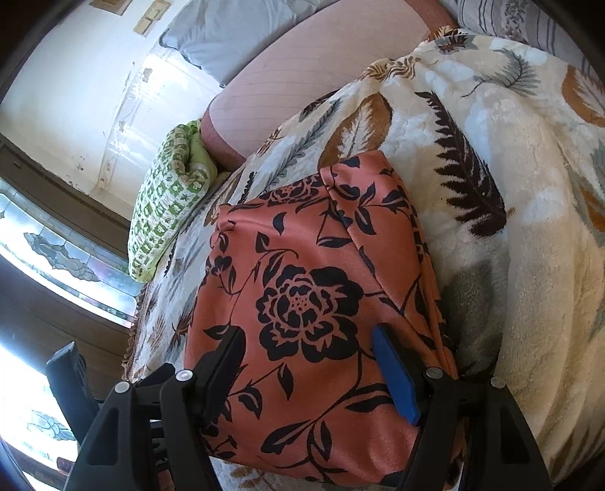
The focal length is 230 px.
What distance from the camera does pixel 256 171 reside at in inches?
17.70

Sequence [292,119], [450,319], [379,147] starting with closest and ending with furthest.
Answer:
1. [450,319]
2. [379,147]
3. [292,119]

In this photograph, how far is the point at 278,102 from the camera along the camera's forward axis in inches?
18.39

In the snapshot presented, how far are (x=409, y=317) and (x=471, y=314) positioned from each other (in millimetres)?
42

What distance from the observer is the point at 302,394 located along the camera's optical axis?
0.361 feet

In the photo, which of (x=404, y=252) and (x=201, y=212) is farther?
(x=201, y=212)

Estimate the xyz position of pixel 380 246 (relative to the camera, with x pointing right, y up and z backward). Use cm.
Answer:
(4.1, 1.1, -12.5)

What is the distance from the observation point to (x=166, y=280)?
22.49 inches

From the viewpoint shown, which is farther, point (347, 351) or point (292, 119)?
point (292, 119)

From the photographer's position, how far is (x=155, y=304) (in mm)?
585

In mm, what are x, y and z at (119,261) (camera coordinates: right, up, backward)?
(-1043, 24, -993)

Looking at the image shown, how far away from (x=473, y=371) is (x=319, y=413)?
8.3 cm

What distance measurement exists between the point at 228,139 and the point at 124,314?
3.396 feet

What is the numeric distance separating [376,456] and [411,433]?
0.063 feet

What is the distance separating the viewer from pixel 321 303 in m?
0.135

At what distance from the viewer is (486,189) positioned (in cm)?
12.4

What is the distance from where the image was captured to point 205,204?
584mm

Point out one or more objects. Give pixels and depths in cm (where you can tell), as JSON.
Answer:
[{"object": "stained-glass window", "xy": [57, 245]}, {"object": "garment", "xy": [310, 287], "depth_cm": 14.5}]
